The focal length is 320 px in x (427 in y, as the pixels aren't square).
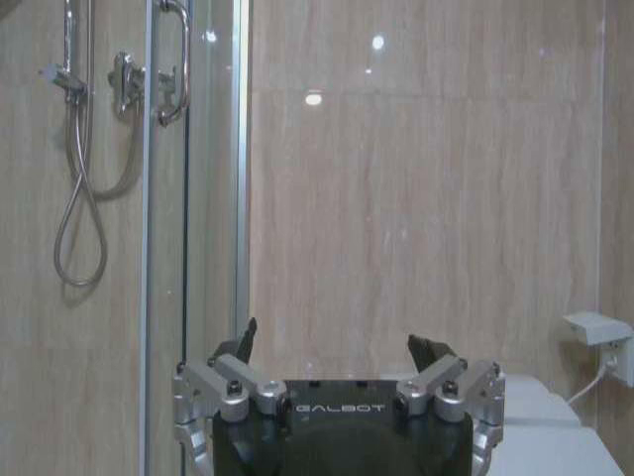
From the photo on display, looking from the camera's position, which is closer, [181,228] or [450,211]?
[181,228]

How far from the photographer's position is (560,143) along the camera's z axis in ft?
3.049

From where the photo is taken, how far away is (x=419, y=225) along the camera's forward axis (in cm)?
92.0

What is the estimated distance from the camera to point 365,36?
0.961m

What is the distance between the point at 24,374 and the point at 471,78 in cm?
139.1

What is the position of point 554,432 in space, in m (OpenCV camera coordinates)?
(0.442, 0.268, 0.593)

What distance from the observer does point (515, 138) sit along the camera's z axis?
0.938m

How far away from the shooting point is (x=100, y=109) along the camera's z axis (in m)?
0.907

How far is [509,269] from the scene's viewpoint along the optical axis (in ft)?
2.976

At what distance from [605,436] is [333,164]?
933 mm

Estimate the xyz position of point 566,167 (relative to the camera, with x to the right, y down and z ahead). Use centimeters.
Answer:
(72.1, -16.3, 92.2)

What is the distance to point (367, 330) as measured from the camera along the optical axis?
88.5 centimetres

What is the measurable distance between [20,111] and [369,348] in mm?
1097

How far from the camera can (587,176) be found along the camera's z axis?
3.004 ft

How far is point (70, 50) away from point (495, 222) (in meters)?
1.235

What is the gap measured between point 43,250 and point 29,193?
0.417ft

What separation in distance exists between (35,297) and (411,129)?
111.0cm

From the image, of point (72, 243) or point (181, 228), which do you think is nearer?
point (181, 228)

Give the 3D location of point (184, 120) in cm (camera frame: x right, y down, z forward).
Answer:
(-22.9, -15.6, 54.8)

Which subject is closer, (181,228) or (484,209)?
(181,228)

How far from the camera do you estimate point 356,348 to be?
0.879 metres
